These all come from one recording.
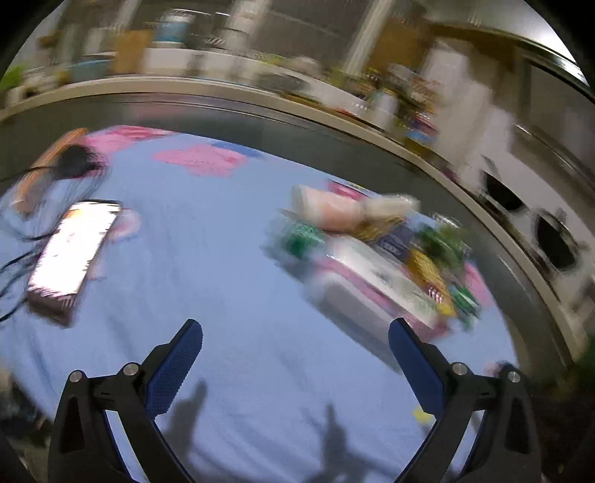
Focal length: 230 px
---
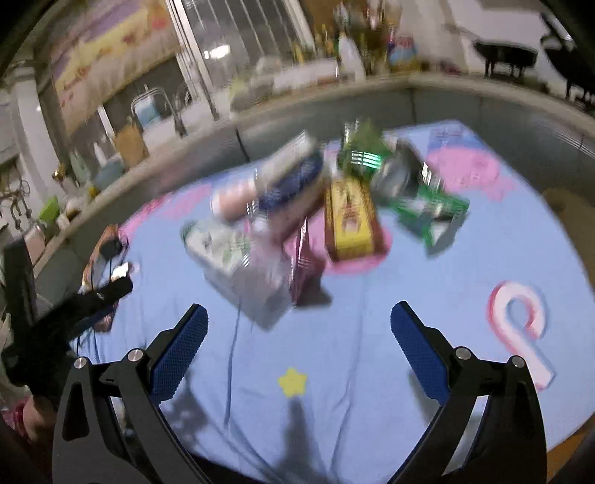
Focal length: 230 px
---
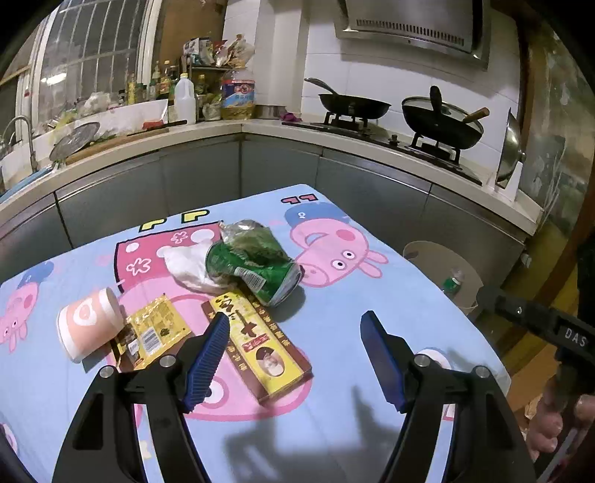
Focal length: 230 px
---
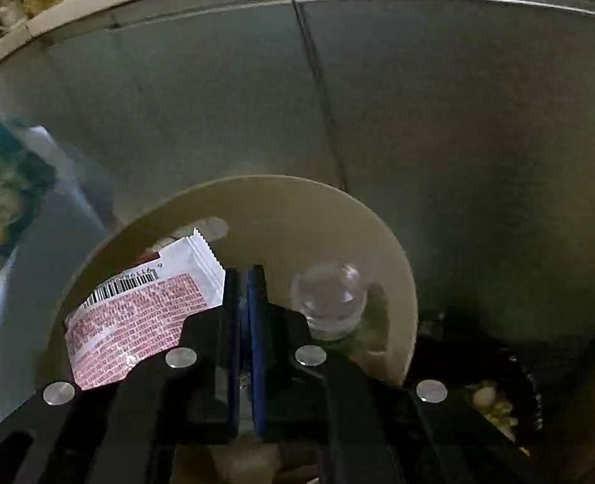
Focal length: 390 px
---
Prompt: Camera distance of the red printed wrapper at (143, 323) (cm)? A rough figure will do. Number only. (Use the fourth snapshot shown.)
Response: 14

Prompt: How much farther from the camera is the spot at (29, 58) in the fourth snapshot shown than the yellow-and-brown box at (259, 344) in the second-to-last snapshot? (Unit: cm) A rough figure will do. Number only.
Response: 46

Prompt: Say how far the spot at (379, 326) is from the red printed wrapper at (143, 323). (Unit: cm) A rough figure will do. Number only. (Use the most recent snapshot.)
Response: 12

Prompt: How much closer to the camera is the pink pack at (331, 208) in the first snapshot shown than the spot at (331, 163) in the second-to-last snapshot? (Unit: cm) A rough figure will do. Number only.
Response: 40

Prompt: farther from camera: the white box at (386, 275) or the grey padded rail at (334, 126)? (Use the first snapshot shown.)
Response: grey padded rail

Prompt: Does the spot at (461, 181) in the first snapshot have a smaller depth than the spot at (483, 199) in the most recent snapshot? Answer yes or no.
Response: No.

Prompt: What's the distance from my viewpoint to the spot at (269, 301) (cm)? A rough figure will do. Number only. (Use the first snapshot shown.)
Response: 21

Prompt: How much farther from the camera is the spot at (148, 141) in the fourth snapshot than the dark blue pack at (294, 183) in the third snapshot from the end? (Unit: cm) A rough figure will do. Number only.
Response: 39

